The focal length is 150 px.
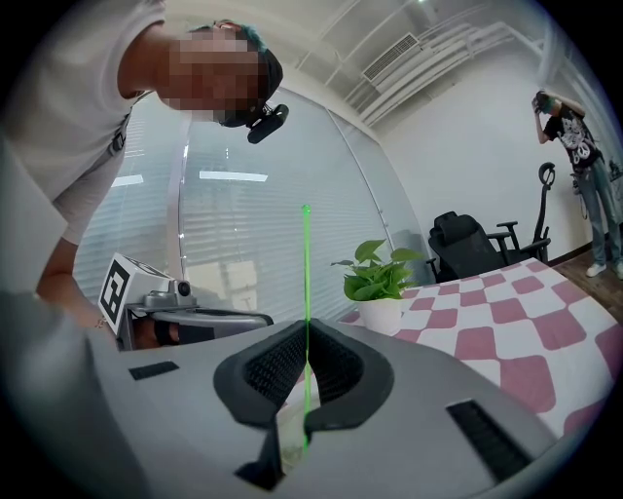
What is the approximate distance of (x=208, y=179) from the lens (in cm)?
38.7

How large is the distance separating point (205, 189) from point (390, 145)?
7.954ft

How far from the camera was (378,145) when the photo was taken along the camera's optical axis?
166.7 cm

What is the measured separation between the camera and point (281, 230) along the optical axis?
49.3cm

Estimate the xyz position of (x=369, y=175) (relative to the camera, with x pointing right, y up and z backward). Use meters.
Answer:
(0.463, 0.570, -1.073)

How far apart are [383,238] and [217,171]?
3.026 ft

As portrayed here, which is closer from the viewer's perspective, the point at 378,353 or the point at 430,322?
the point at 378,353

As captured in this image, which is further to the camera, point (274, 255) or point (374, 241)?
point (274, 255)

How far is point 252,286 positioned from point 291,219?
26.7cm

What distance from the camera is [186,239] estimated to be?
0.32 m

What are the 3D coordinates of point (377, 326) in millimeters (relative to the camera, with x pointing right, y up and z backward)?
(137, -166, -272)

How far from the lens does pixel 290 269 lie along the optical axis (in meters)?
0.47

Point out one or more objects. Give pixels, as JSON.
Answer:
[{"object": "star stick", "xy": [306, 284]}]

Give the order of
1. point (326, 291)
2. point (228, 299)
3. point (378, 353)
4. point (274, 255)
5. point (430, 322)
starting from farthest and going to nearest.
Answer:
point (326, 291) → point (274, 255) → point (228, 299) → point (430, 322) → point (378, 353)

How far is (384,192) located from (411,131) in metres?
1.44

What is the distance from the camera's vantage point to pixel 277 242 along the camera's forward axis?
0.47m

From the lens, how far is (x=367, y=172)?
1081 mm

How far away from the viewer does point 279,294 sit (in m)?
0.43
